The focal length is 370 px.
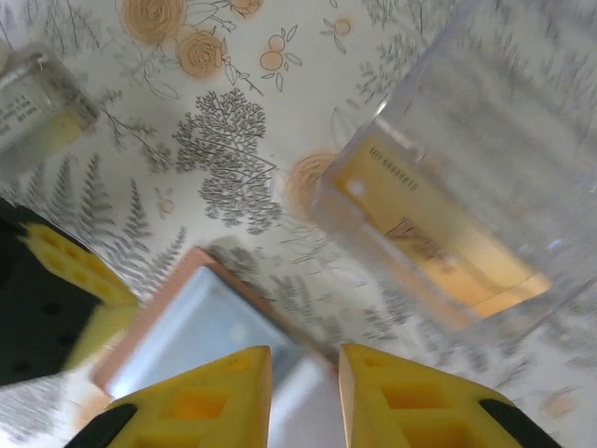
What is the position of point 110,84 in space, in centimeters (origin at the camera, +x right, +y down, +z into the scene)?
(-11.6, -8.5, 22.0)

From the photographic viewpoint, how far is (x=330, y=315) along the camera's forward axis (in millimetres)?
198

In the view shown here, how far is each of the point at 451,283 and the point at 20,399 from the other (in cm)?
26.9

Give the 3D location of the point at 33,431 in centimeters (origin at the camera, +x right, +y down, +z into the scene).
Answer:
(-17.0, 13.1, 22.8)

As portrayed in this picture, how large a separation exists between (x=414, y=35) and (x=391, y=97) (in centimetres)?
3.5

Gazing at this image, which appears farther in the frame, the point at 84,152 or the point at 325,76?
the point at 84,152

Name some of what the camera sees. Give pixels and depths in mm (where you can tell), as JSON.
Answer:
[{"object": "orange-tan credit card", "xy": [448, 257], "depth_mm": 158}, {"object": "clear plastic box", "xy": [485, 122]}]

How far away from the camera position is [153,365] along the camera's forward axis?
201mm

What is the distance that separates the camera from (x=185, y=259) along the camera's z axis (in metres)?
0.208

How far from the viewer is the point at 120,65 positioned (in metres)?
0.218

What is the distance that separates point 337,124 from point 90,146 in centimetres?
15.1

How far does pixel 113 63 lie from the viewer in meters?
0.219

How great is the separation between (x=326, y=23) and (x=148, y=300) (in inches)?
7.39

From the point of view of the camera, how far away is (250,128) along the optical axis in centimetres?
20.6

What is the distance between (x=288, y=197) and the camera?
7.96 inches

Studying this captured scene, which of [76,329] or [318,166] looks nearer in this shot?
[76,329]

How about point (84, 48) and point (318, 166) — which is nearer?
point (318, 166)

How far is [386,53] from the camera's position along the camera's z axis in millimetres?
194
